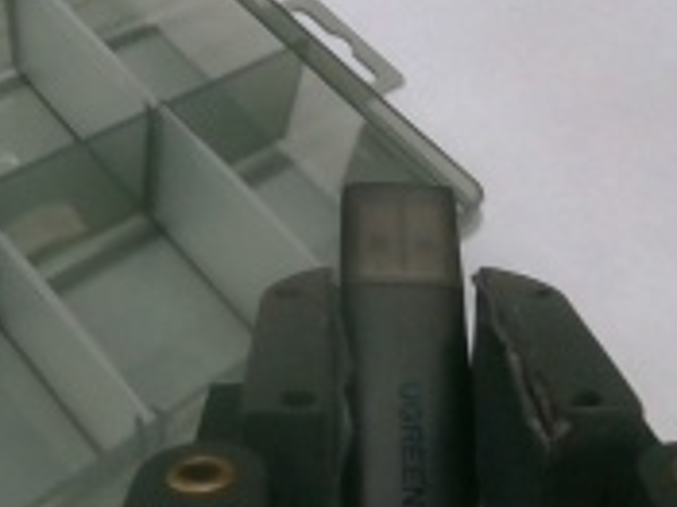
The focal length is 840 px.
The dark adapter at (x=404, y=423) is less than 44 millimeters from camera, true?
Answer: No.
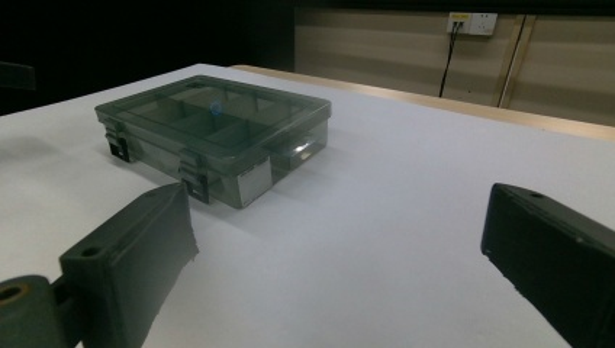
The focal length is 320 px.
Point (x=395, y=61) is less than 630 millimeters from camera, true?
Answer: No.
